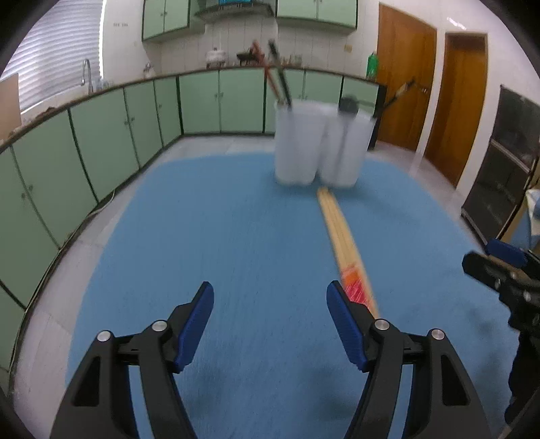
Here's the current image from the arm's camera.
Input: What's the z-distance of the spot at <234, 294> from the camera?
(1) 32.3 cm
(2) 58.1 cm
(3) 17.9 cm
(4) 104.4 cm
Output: (3)
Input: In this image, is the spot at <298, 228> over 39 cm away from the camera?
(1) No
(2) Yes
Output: (1)
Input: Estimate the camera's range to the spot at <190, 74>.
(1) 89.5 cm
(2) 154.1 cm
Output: (2)
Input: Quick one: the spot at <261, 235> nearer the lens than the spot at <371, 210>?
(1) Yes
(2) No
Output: (1)
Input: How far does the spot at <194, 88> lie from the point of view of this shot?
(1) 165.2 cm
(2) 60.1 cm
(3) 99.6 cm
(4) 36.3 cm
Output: (1)
